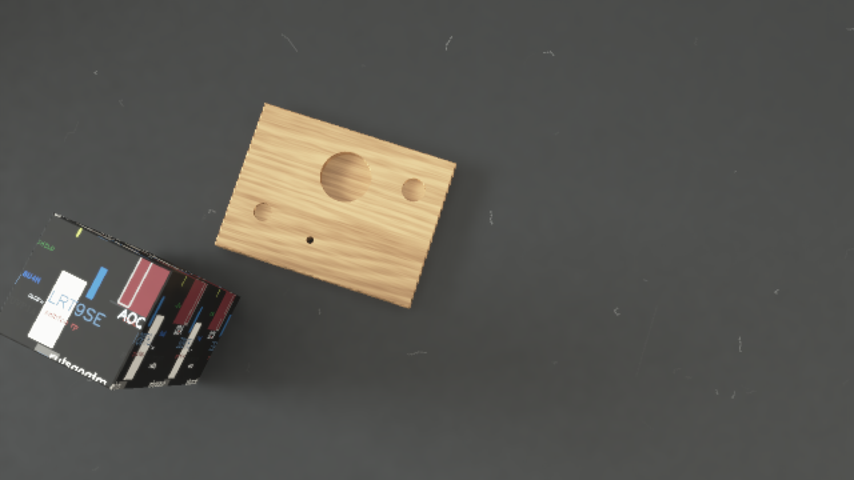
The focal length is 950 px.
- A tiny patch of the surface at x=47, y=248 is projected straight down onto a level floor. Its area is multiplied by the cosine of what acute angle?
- 0 degrees
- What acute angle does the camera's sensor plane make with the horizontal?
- 8 degrees
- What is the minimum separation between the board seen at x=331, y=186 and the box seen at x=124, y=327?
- 2 centimeters
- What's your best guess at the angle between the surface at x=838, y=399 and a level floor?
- 0 degrees
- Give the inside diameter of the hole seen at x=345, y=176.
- 3 centimeters
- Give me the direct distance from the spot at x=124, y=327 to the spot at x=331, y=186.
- 18 centimeters
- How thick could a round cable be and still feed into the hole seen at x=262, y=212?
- 1 centimeter
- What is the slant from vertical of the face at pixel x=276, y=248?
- 90 degrees
